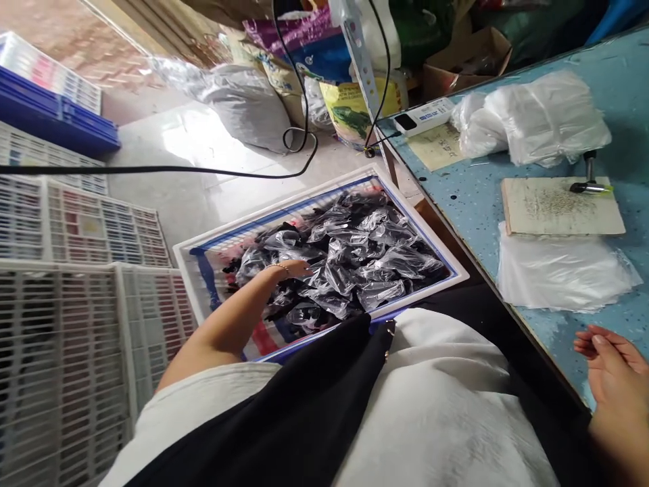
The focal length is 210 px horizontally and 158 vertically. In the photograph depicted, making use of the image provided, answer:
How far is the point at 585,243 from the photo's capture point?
250 millimetres

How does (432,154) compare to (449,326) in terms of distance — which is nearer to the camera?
(449,326)

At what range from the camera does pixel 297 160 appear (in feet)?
4.858

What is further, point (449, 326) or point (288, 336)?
point (288, 336)

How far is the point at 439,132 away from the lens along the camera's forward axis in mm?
436

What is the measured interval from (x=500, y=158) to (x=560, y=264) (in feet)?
1.027

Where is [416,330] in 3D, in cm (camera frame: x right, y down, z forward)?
(18.1, 23.3, 39.4)

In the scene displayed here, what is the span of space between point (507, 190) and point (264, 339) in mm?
1057

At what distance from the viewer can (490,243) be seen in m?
0.333

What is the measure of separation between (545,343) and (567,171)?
0.438 meters

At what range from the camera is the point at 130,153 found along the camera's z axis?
197.9 centimetres

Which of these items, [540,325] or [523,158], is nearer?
[540,325]

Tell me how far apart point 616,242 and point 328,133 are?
150.3 cm

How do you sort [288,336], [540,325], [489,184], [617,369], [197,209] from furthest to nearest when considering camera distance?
[197,209] > [288,336] > [489,184] > [540,325] > [617,369]

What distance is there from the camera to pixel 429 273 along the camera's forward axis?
640 mm

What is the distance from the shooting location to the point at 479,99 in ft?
1.162

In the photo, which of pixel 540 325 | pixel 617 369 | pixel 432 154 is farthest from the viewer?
pixel 432 154

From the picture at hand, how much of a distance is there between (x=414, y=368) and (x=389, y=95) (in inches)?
47.69

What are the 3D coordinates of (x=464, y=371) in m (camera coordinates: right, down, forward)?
(0.192, 0.241, 0.254)

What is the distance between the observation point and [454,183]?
39.3 cm

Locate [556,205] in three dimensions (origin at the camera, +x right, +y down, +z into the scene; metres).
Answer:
(0.415, -0.096, 0.277)

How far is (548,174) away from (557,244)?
19.8 centimetres

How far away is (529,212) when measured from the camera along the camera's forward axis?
11.62 inches
